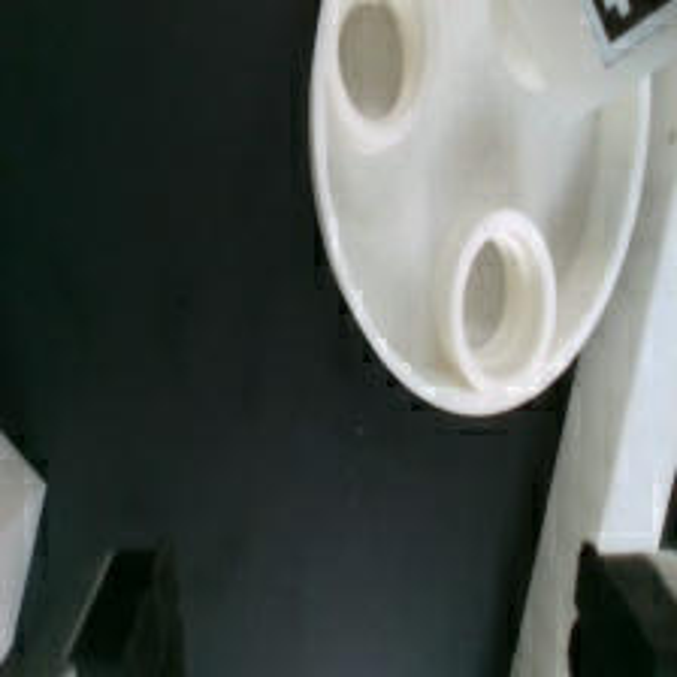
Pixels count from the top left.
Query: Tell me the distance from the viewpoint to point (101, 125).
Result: About 158 millimeters
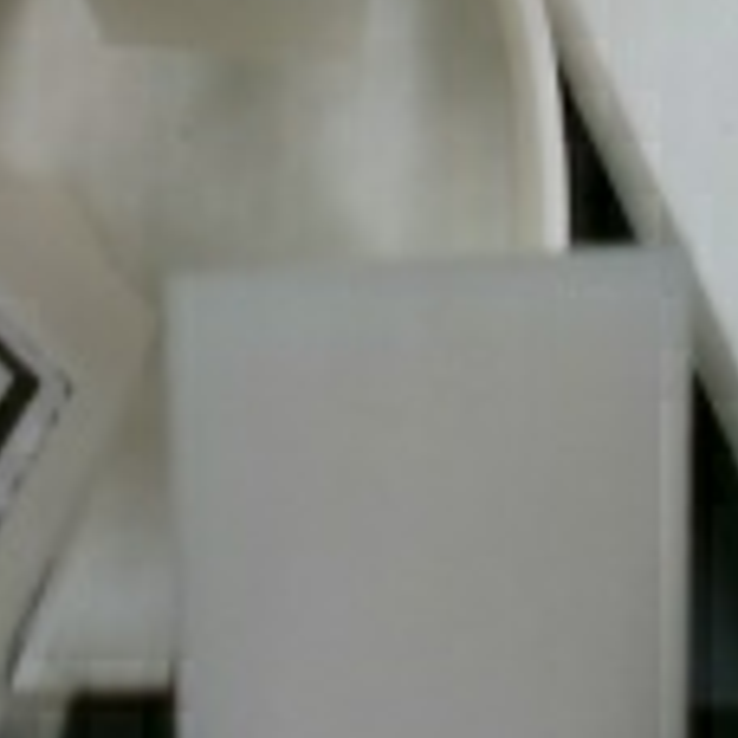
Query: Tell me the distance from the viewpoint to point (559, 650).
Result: About 76 millimeters
